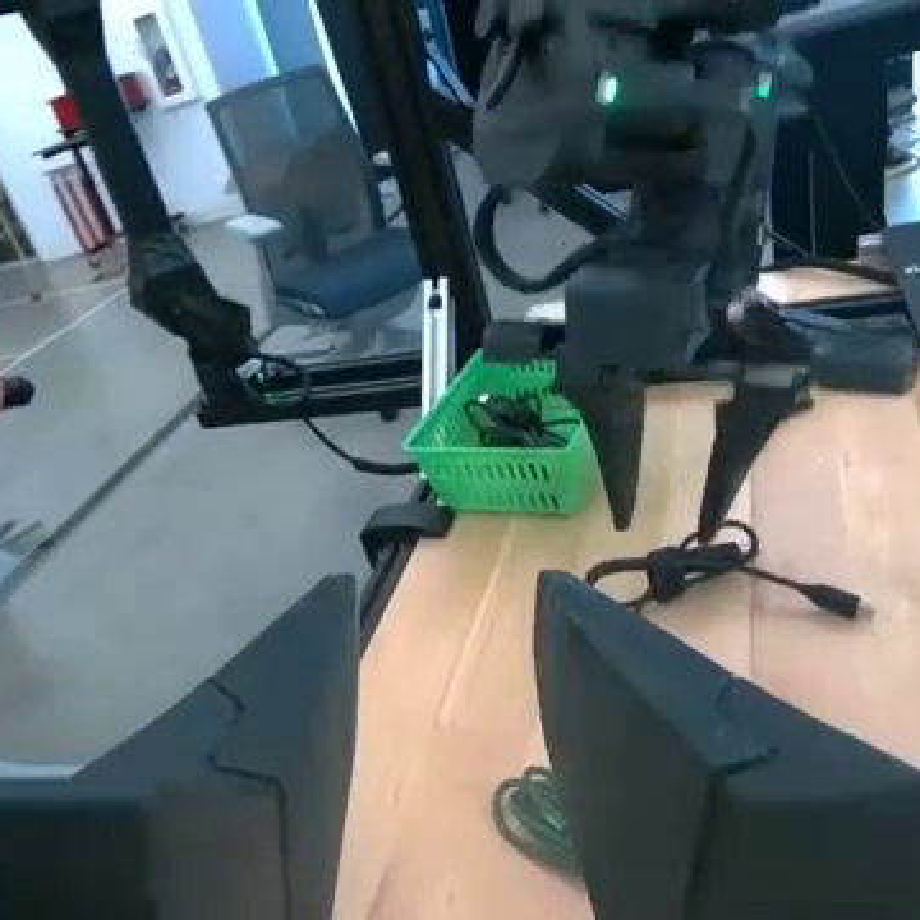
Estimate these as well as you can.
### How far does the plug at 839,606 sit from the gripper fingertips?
344mm away.

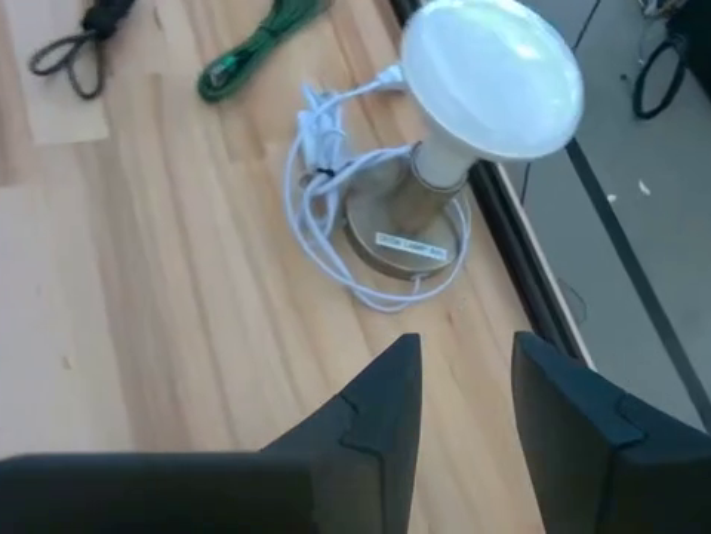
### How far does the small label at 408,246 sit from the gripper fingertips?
241mm away.

